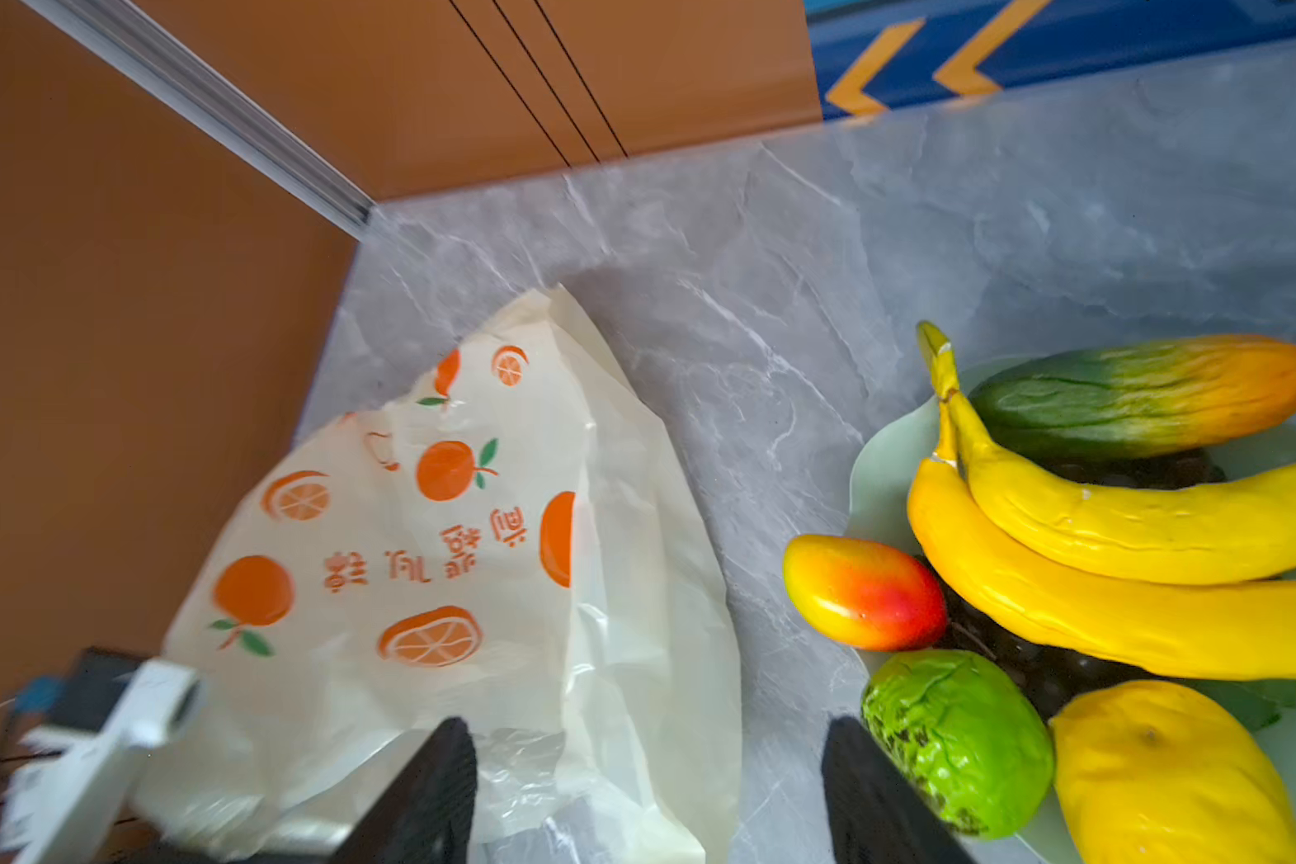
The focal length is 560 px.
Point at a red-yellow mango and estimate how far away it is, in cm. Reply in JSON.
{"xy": [865, 591], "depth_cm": 27.0}
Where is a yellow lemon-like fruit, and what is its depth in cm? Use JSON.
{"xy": [1176, 805], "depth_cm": 18.9}
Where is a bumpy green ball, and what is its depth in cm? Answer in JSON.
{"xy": [958, 742], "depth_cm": 22.1}
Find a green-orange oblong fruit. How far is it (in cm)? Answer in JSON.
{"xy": [1143, 395], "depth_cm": 24.4}
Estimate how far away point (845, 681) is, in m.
0.347
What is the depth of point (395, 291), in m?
0.656
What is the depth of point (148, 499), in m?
0.584
